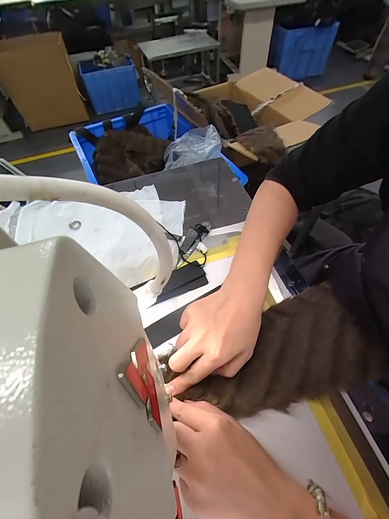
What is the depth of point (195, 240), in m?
0.375
